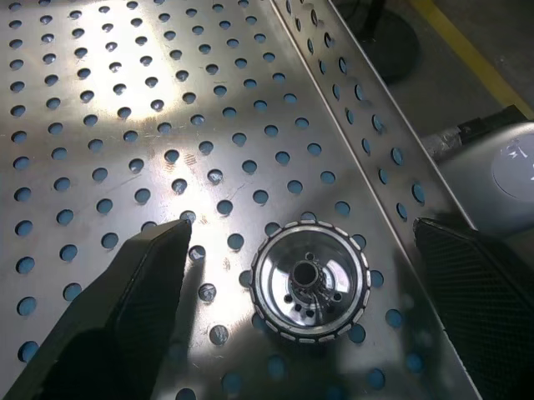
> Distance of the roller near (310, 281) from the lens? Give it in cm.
9.4 centimetres
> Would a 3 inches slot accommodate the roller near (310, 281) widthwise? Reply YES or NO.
YES
